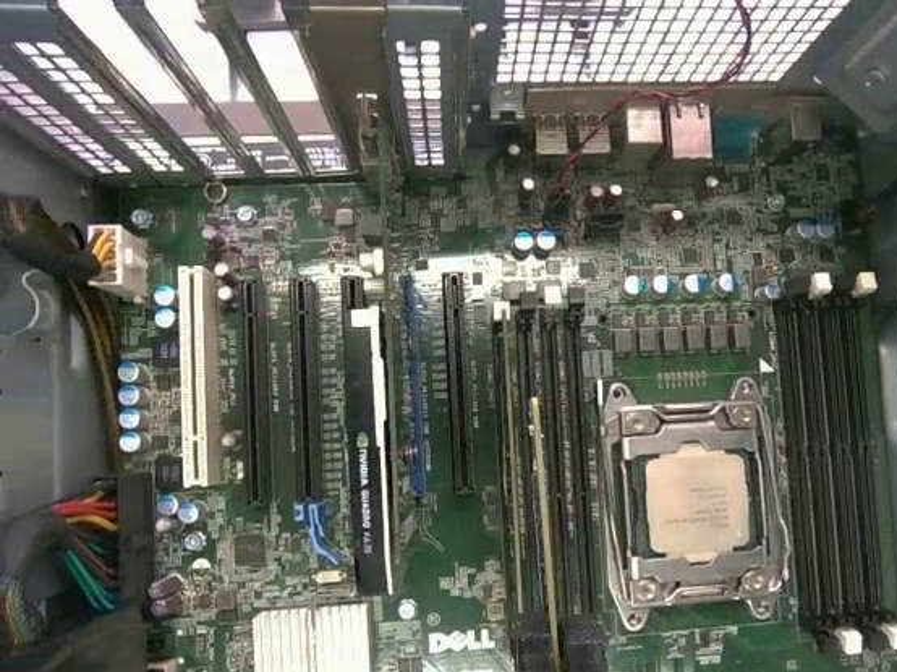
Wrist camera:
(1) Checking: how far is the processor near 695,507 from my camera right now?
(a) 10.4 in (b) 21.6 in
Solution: a
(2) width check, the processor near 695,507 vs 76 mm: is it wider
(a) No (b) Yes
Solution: a
